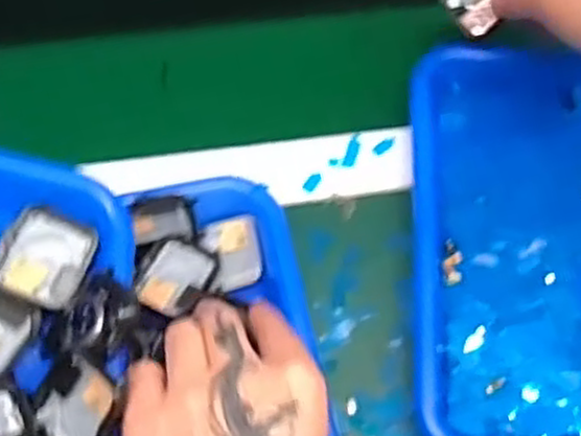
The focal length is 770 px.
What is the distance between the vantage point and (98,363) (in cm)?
32.9

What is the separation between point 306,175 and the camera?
454 mm

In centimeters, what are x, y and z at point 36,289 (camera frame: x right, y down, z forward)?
(-11.5, 3.3, 36.2)

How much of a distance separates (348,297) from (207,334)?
4.15 inches

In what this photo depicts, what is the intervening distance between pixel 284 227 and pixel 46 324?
12.6 centimetres

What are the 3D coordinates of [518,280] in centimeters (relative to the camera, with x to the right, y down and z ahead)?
(12.6, 3.5, 41.6)

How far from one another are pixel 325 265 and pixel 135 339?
109mm

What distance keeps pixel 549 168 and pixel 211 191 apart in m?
0.196

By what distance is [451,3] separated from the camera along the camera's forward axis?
0.457m

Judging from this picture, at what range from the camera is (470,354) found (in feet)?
1.291

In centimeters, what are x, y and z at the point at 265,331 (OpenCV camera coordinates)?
(-1.1, 5.4, 36.6)

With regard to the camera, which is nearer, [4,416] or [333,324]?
[4,416]

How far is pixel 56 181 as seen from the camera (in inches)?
14.41

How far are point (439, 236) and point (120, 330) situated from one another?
17.9 cm

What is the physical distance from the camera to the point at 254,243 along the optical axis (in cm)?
41.8

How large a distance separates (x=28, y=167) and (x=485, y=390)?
0.803 feet

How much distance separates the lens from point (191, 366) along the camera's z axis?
324mm

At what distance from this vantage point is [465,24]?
45.6 cm

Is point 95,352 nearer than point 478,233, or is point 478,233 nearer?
point 95,352

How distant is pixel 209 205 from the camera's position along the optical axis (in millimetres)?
415

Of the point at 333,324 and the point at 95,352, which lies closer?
the point at 95,352
